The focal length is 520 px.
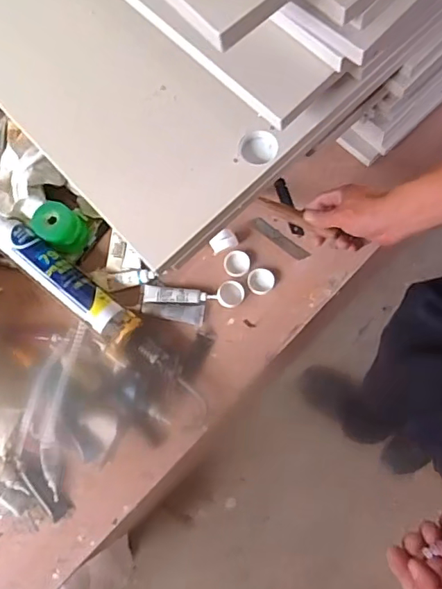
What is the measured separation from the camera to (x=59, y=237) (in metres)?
0.77

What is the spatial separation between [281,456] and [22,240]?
1.01 m

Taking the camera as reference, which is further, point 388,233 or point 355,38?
point 388,233

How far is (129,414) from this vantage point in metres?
0.74

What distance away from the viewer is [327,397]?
1439 millimetres

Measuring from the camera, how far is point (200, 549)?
1492 mm

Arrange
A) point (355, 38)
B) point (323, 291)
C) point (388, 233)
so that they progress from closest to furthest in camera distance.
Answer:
point (355, 38)
point (388, 233)
point (323, 291)

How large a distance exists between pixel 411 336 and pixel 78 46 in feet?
1.64

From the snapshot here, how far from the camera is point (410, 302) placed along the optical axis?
26.87 inches

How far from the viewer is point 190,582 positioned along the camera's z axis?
1472 millimetres

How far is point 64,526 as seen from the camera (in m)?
0.74

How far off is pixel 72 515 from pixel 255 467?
83.2cm

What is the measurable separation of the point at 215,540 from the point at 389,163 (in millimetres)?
1165

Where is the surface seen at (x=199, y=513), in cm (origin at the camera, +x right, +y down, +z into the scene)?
(-5.2, 59.7, 150.8)

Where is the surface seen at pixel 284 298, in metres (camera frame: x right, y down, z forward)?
(0.095, 0.003, 0.751)

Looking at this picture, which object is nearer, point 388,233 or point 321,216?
point 388,233

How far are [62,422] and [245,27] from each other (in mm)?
594

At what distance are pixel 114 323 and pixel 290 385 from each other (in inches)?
33.80

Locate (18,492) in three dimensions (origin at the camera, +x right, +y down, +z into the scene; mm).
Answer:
(-266, 260, 741)

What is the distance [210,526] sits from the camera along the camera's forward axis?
150.2 cm

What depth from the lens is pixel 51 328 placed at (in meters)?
0.77

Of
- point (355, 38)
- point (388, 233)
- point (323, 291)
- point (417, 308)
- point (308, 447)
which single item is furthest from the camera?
point (308, 447)

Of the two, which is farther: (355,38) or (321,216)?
(321,216)
